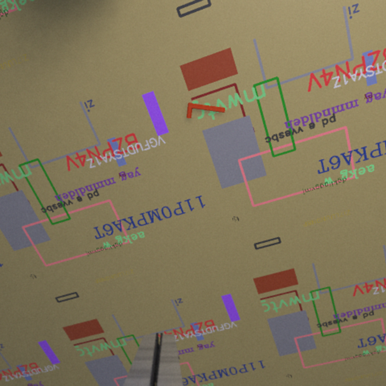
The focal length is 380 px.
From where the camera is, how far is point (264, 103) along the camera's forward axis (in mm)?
329

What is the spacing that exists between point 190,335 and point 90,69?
308mm

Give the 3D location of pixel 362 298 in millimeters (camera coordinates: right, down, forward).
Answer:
(184, 114, 412)

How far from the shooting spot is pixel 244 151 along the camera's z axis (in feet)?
1.140

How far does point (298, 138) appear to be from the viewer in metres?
0.341

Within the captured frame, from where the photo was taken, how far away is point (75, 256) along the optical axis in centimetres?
40.2

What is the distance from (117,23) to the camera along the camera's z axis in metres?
0.306

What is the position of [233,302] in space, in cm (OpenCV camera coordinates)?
(4.5, 12.0, 42.0)

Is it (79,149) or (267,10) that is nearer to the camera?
(267,10)

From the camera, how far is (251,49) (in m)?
0.311

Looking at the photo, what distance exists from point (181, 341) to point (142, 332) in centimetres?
4.6

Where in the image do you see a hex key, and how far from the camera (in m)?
[203, 107], 0.329 m

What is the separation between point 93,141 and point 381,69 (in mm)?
255

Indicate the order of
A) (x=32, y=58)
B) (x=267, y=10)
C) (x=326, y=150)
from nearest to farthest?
(x=267, y=10) < (x=32, y=58) < (x=326, y=150)

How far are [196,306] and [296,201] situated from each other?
16.2cm

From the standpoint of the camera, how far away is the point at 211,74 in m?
0.320

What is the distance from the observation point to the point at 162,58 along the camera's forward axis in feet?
1.038

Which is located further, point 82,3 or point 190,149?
point 190,149
